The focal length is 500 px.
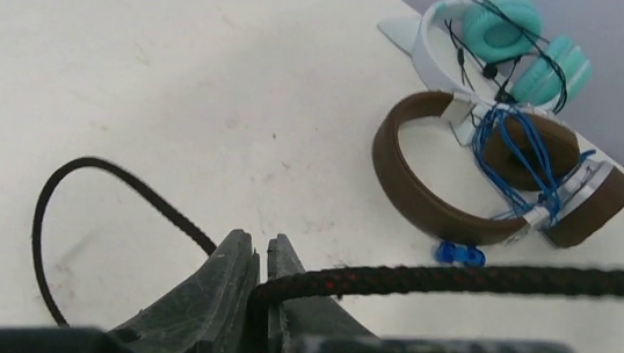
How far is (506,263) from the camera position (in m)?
0.43

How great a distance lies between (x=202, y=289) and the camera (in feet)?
0.32

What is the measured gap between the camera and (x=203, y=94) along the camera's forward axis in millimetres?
405

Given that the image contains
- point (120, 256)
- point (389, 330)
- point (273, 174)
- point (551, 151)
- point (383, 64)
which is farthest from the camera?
point (383, 64)

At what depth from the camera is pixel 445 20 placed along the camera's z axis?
1.994ft

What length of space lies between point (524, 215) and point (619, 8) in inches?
12.50

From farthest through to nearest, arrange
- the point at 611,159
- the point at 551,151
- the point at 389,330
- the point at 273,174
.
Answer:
the point at 611,159 → the point at 551,151 → the point at 273,174 → the point at 389,330

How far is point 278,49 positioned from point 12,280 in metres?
0.31

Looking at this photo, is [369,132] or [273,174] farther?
[369,132]

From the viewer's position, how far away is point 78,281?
282 mm

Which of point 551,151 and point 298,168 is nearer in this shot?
point 298,168

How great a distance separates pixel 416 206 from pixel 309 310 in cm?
32.5

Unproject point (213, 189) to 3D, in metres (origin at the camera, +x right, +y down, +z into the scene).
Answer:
(-0.071, 0.010, 0.357)

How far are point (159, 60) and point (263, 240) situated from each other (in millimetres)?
177

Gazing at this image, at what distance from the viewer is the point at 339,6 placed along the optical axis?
1.842ft

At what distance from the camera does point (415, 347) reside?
0.03m

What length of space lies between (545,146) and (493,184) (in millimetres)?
62

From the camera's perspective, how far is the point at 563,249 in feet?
1.54

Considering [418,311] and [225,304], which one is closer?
[225,304]

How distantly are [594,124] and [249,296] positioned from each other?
2.186 ft

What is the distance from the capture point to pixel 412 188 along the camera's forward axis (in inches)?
15.65

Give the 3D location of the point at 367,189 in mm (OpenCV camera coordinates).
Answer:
(44, 11, 417)

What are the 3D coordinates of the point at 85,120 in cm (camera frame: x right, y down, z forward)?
(-16.1, -4.0, 34.7)
